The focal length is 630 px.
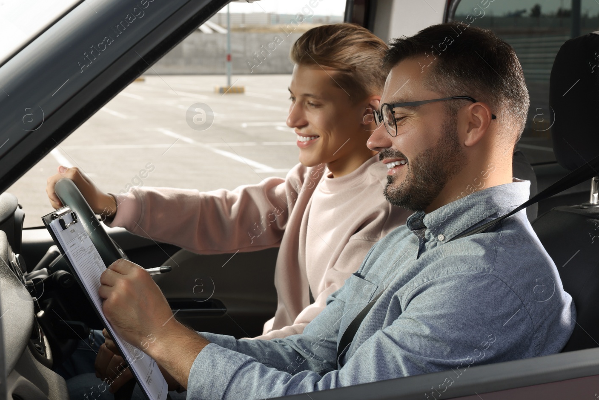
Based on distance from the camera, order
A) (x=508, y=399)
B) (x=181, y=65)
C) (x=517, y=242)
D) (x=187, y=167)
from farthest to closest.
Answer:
(x=181, y=65) > (x=187, y=167) > (x=517, y=242) > (x=508, y=399)

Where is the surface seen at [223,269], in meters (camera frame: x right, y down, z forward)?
(-0.31, 0.29, 2.58)

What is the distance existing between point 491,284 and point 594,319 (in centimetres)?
35

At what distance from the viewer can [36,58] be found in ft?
2.79

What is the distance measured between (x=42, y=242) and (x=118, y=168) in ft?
23.9

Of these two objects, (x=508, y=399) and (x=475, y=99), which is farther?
(x=475, y=99)

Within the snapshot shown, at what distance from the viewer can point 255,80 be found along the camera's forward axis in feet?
93.2

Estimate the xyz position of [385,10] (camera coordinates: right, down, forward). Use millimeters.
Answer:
(319, -705, 2364)

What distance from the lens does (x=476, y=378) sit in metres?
1.03

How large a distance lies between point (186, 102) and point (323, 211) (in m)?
18.3

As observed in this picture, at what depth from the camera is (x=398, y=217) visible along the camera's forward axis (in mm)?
1895

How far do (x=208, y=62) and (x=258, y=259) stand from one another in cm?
2224

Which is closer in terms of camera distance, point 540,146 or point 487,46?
point 487,46

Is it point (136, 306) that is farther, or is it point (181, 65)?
point (181, 65)

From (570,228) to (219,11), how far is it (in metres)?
1.18

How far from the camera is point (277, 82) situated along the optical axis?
29.2 meters

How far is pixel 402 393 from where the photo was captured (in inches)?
39.2

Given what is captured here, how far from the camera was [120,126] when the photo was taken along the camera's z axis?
14.2m

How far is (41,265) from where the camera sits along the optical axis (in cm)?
214

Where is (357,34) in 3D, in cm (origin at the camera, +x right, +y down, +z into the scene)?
(19, -56, 213)

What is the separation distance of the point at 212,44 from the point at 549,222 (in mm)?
20710

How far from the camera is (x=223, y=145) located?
39.7 ft

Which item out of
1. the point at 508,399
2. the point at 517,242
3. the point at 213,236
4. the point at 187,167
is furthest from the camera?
the point at 187,167
